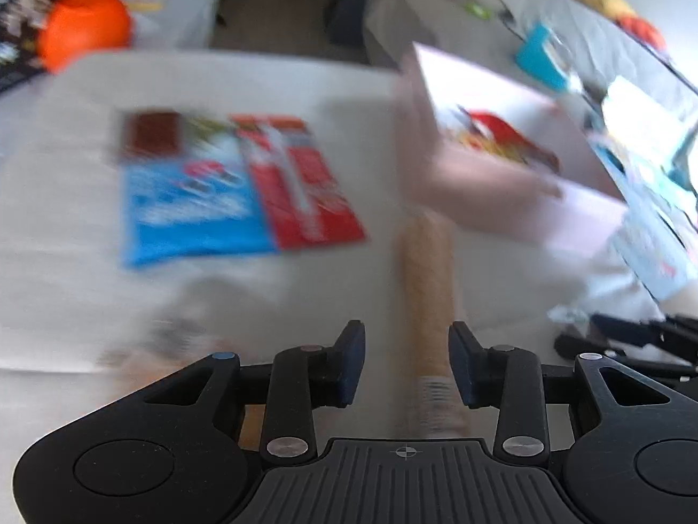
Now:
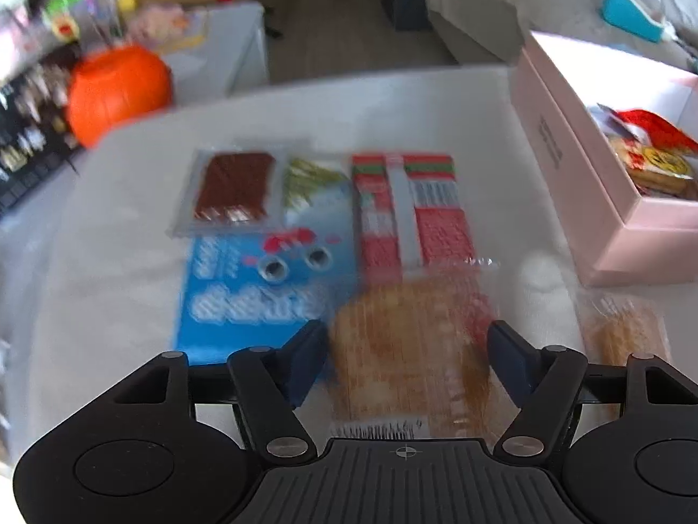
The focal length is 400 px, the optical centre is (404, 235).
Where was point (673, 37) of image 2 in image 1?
[579, 90]
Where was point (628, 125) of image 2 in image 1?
[475, 122]
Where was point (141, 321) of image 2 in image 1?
[92, 173]
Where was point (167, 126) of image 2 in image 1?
[132, 60]
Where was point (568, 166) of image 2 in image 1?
[411, 134]
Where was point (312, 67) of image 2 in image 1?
hidden
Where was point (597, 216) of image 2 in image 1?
[419, 161]
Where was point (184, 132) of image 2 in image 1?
[144, 66]
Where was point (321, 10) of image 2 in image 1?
[267, 8]
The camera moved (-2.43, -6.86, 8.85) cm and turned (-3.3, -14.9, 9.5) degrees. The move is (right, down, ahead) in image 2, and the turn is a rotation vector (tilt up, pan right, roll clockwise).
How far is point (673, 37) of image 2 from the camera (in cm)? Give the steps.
Match in image 1: (579, 90)
Lens distortion: too large to triangulate
Estimated depth ≈ 78.1 cm
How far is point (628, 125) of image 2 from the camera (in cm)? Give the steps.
Match in image 1: (475, 122)
Lens distortion: too large to triangulate
Estimated depth ≈ 26.5 cm
